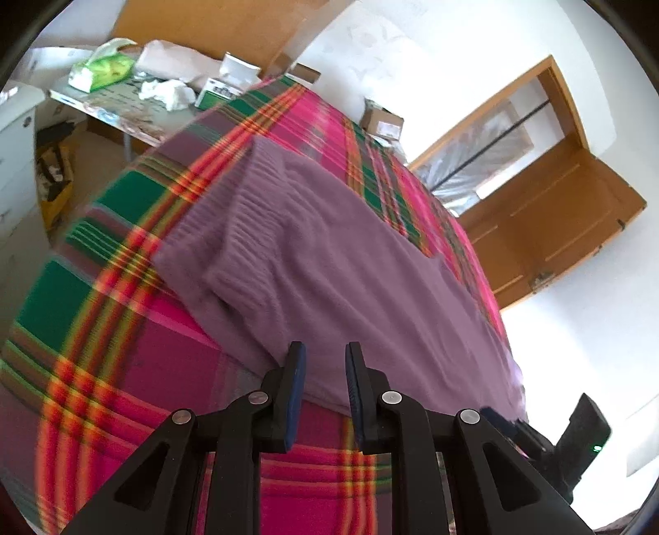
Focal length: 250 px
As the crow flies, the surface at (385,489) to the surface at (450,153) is 2.01 m.
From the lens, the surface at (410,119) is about 1.21 m away.
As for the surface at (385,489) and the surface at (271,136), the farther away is the surface at (271,136).
